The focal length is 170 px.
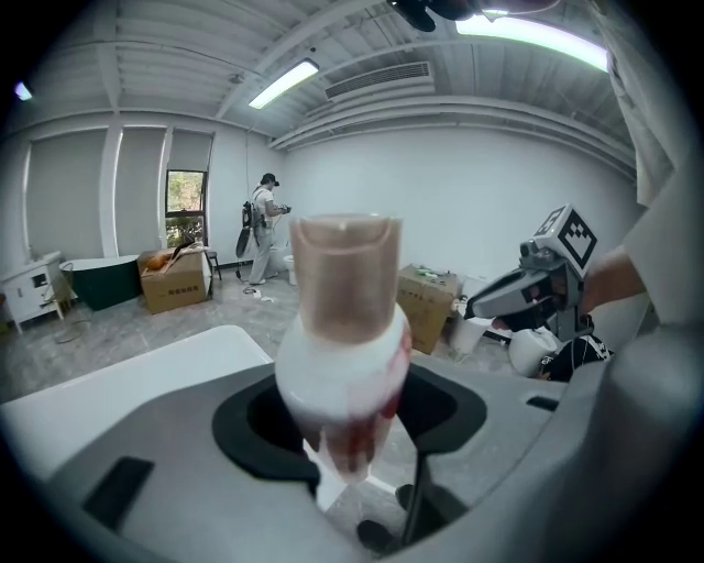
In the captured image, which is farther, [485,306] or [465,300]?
[465,300]

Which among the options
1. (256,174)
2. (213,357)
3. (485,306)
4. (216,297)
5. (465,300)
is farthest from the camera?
(256,174)

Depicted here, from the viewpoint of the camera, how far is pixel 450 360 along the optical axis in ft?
4.671

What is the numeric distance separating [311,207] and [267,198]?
109.0 centimetres

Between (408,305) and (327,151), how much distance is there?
9.868 feet

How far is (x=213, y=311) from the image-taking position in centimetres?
160.4

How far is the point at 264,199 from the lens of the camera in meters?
2.077

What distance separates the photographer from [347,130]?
225.7 cm

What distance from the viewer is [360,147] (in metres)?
2.280

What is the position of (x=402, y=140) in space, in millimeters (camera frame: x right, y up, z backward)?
(748, 2007, -1923)

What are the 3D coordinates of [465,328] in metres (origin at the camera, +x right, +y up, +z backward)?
(1.131, -0.480, -1.400)

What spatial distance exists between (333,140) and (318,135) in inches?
14.75

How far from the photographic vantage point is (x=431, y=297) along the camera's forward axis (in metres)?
1.362

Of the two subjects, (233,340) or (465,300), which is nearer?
(233,340)

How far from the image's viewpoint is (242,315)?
65.44 inches

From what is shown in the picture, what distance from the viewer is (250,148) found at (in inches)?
102.46

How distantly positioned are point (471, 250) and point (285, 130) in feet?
13.084
